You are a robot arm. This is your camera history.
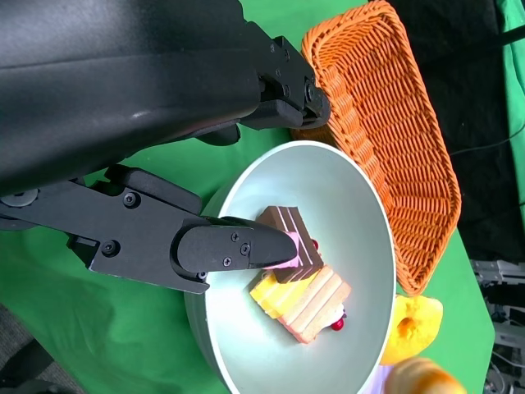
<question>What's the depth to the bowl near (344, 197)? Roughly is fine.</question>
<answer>roughly 311 mm</answer>
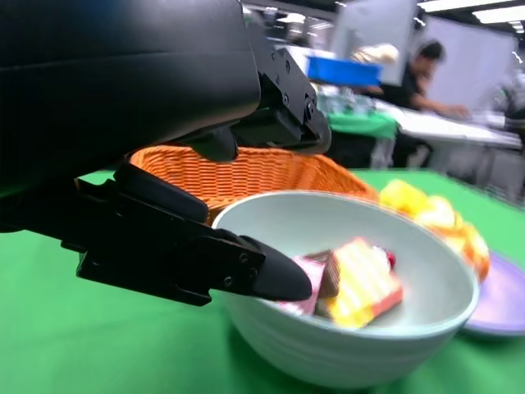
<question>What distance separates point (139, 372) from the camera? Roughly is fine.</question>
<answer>roughly 241 mm</answer>
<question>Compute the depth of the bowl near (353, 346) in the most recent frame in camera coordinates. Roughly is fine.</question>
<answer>roughly 176 mm</answer>
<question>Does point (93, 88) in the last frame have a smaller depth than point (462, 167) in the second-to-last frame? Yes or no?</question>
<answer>yes</answer>
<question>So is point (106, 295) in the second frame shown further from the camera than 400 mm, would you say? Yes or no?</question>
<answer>no</answer>
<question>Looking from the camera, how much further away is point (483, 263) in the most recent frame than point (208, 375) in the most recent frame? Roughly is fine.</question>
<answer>roughly 111 mm</answer>
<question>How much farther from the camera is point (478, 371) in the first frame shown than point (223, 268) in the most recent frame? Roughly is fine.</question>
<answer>506 mm</answer>
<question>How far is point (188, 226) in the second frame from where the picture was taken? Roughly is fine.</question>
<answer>roughly 113 mm</answer>
